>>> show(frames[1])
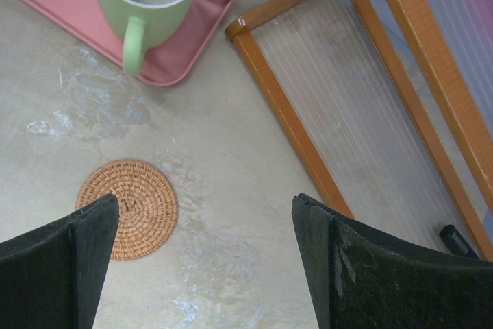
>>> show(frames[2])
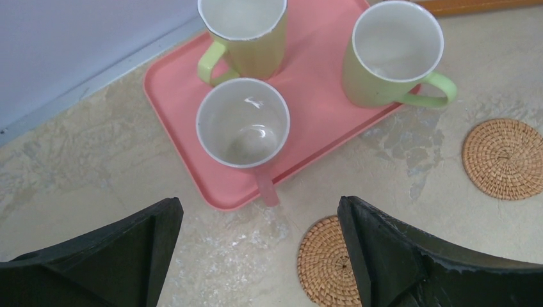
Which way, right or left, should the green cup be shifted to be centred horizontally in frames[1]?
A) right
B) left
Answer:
A
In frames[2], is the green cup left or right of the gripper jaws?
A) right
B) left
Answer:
A
